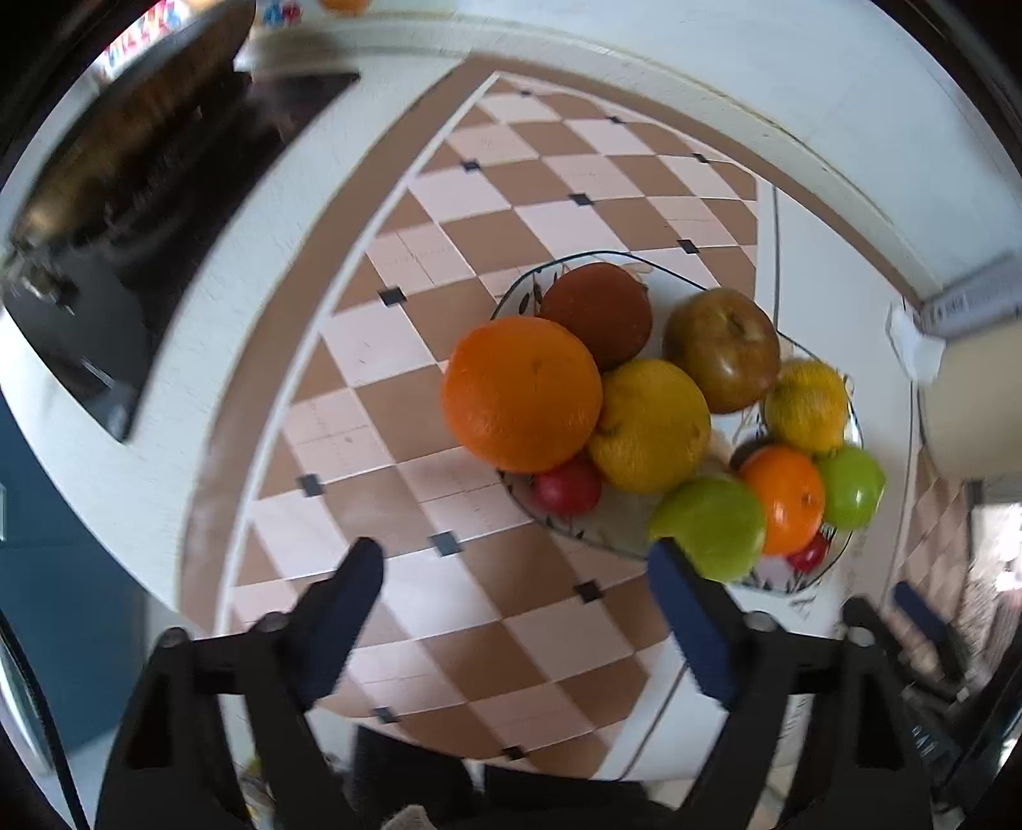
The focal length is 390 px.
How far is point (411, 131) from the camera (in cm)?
23.7
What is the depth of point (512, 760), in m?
0.186
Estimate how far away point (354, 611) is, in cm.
8.4
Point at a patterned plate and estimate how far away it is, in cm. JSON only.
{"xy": [619, 520], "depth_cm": 19.2}
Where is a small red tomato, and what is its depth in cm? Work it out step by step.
Location: (569, 488)
Endpoints: (540, 503), (599, 476)
Size in the image = √((599 − 540)² + (503 − 476)²) = 65 px
Actual size ≈ 2.9 cm
Distance from the camera = focal length × actual size / size in the image = 390 × 2.9 / 65 = 17.4 cm
